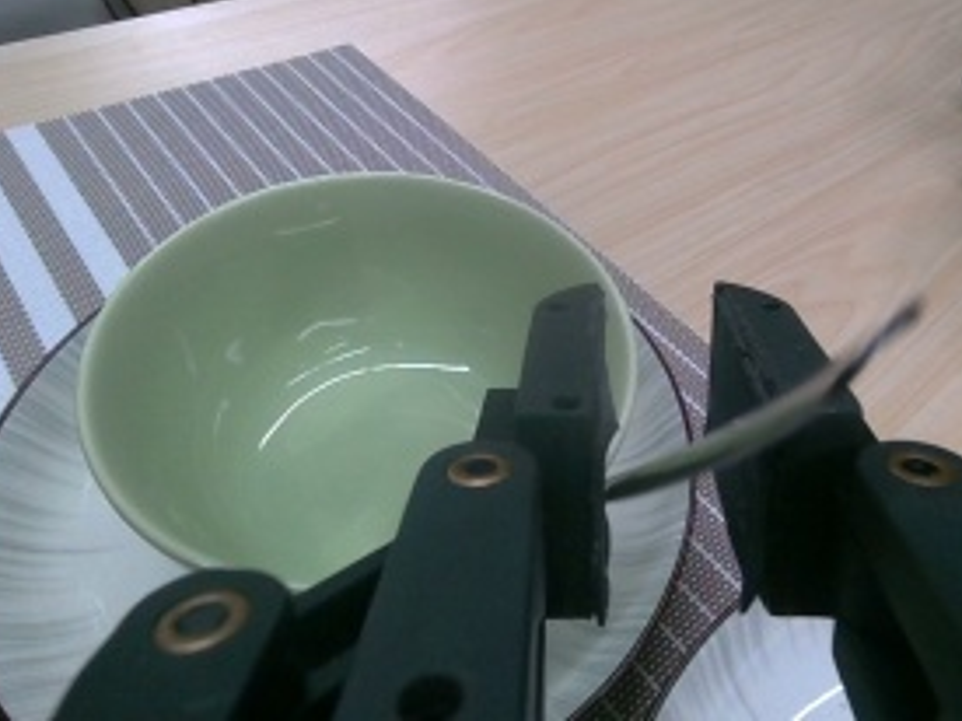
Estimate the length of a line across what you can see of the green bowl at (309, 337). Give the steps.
Actual size ~ 12.0 cm
Edge pixels: (103, 484), (565, 234)
Size in pixels = sqrt((565 - 103)**2 + (484 - 234)**2) = 525 px
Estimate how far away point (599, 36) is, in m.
0.45
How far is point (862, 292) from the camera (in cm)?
31.5
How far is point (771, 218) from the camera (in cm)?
34.4
